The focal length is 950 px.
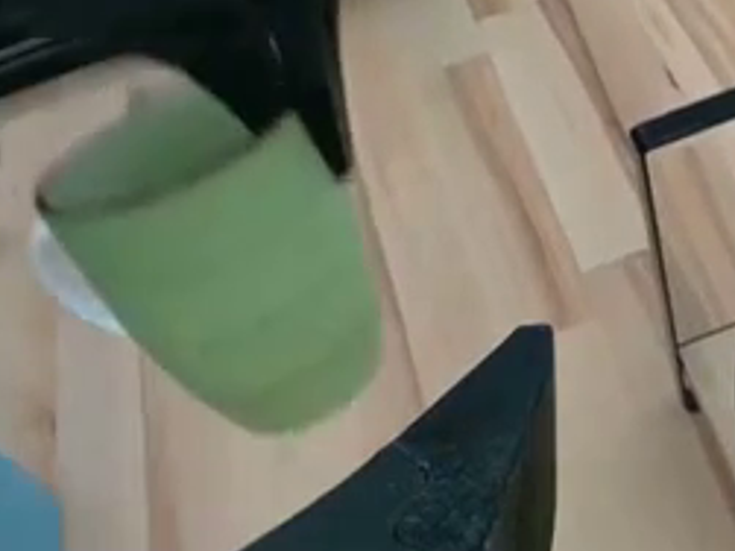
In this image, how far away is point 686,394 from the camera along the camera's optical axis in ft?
1.361

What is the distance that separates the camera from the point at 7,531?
0.458 metres

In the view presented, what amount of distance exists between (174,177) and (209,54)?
38 millimetres

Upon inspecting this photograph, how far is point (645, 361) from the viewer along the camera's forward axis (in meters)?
0.432

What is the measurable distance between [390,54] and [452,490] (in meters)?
0.556

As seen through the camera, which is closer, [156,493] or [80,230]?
[80,230]

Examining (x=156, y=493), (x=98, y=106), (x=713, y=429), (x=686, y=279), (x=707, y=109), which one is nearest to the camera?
(x=707, y=109)

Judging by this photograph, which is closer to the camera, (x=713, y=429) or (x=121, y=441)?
(x=713, y=429)

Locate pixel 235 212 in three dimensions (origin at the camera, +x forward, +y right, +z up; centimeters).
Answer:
(28.6, -3.6, 1.9)

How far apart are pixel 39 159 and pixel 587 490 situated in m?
0.421

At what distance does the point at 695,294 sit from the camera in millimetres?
440

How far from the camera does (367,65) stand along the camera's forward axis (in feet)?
1.986

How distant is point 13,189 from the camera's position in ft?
2.124

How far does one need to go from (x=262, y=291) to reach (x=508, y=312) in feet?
0.652

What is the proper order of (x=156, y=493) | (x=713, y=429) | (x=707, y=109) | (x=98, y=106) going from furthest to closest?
(x=98, y=106) > (x=156, y=493) > (x=713, y=429) > (x=707, y=109)

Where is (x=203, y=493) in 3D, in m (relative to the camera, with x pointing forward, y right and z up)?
(0.480, -0.073, -0.101)

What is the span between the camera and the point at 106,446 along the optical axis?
51.3 cm

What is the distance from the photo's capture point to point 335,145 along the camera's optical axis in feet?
0.983

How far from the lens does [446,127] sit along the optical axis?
1.819ft

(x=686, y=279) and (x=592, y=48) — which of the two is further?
(x=592, y=48)

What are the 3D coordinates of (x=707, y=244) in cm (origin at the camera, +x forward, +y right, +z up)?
(45.2, 16.7, 1.4)

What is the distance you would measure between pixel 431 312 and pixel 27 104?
35.4 centimetres

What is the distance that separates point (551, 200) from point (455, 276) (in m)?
0.066
